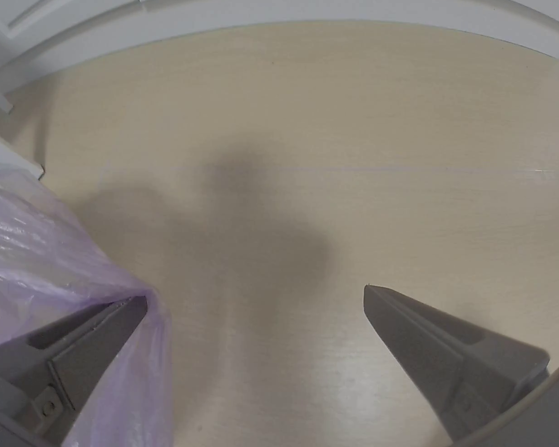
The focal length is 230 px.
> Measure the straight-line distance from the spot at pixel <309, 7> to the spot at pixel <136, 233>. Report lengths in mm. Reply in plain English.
About 375mm apart.
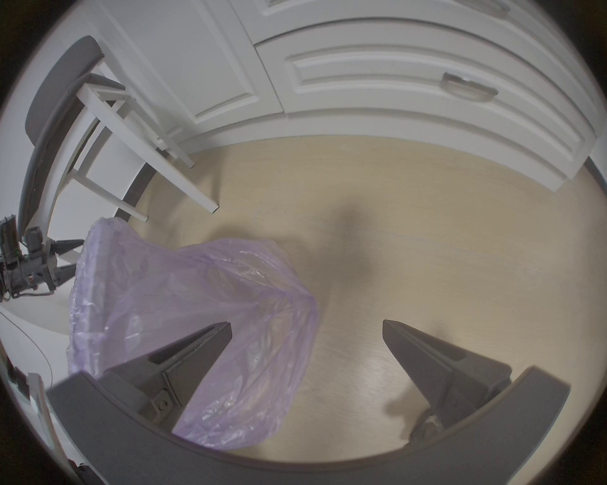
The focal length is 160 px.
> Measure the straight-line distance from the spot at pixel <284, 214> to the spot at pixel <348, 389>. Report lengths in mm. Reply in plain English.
About 323mm apart.
